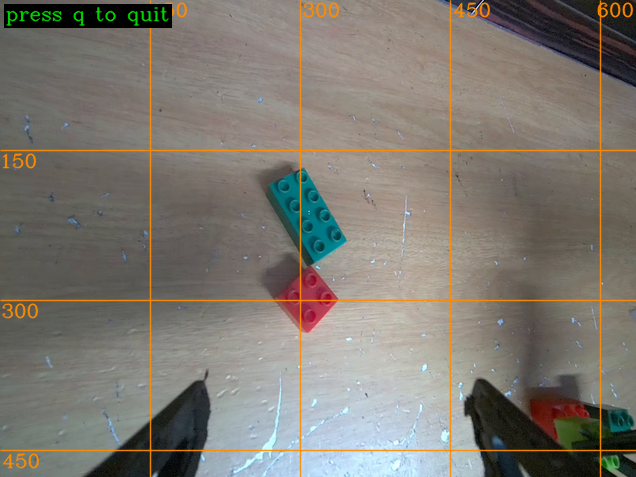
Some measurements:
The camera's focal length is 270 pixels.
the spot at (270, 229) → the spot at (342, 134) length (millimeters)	114
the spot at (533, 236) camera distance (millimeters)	310
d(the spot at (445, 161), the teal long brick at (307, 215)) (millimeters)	185
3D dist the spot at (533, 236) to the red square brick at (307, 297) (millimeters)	297
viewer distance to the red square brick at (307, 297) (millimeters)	191
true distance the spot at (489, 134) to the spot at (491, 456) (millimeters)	351
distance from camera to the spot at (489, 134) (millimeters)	327
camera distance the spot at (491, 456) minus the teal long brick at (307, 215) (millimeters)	-127
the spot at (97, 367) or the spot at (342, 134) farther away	spot at (342, 134)
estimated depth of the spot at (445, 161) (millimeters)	291
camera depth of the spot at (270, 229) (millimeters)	211
